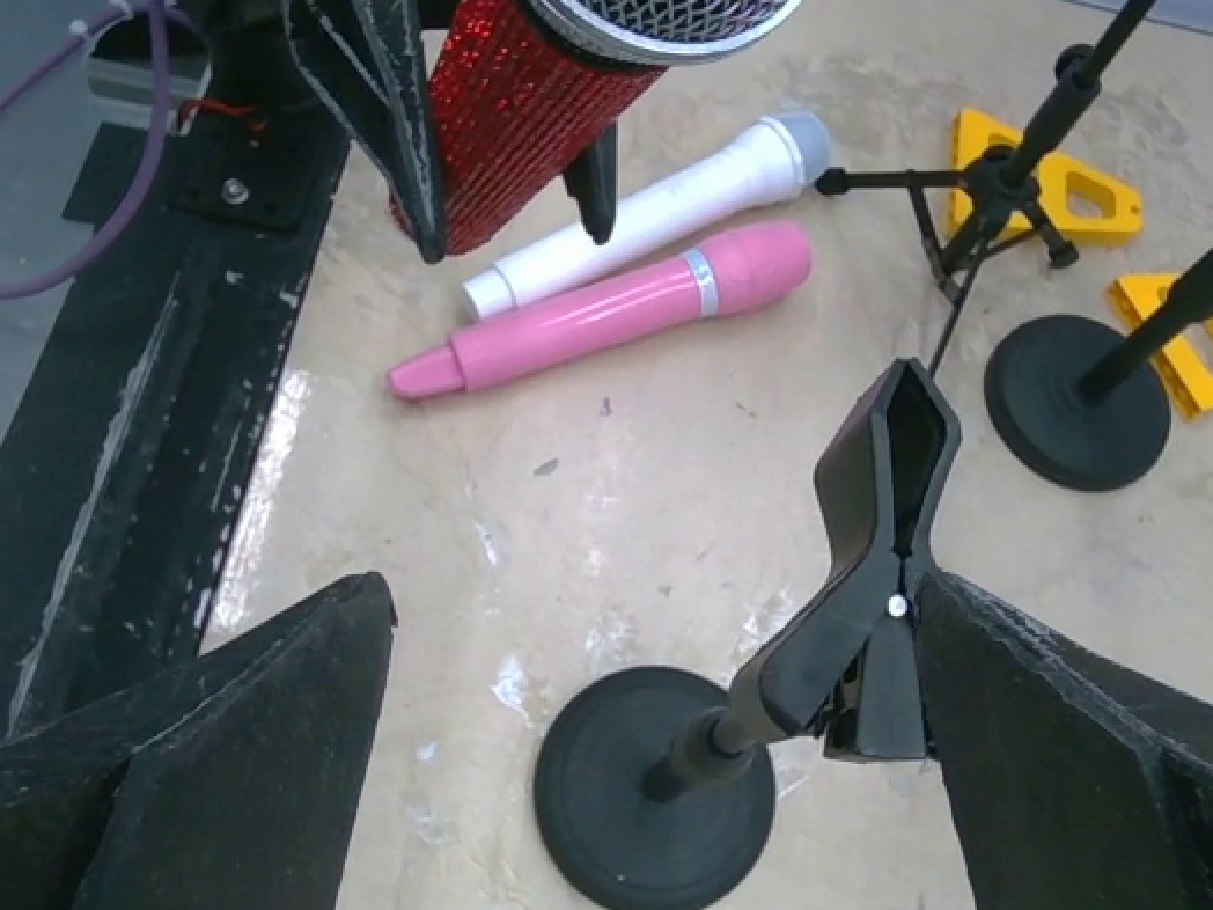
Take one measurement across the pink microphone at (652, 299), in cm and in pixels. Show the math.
Physical span ~ 23.4 cm
Edges: (389, 387), (808, 247)
Apparent span = sqrt((808 - 389)**2 + (387 - 247)**2) = 442 px
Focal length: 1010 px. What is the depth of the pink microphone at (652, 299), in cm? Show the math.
Depth = focal length * physical span / apparent span = 1010 * 23.4 / 442 = 53.5 cm
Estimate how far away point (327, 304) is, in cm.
53.2
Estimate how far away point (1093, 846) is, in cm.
8.8
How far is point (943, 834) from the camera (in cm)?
47.3
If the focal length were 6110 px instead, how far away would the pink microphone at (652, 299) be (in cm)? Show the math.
Depth = focal length * physical span / apparent span = 6110 * 23.4 / 442 = 323.5 cm
